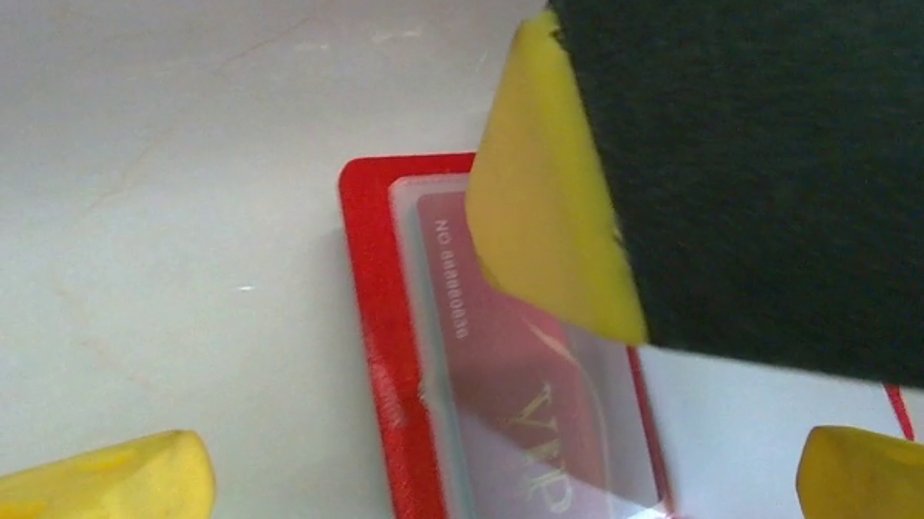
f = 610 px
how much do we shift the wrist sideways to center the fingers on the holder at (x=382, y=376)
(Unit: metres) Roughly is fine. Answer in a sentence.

The arm's lateral step to align the jaws with the holder at (x=382, y=376) is 0.03 m to the left.

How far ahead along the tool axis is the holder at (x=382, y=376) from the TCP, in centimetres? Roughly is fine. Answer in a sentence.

The fingertips would come level with the holder at (x=382, y=376) after a forward move of 4 cm.

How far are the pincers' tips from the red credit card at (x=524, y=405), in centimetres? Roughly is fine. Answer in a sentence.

The gap from the gripper tips to the red credit card at (x=524, y=405) is around 5 cm.

